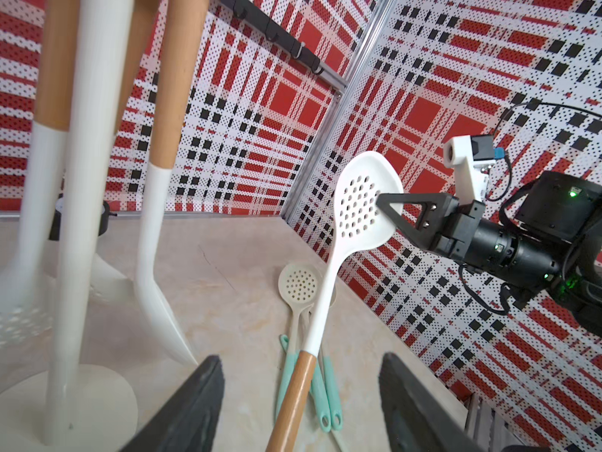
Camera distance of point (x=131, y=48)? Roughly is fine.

0.15 m.

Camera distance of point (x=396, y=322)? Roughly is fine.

0.74 m.

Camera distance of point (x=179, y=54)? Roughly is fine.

0.14 m.

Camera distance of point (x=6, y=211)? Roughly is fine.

0.45 m.

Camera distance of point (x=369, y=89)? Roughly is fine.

0.77 m.

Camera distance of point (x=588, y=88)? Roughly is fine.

0.49 m.

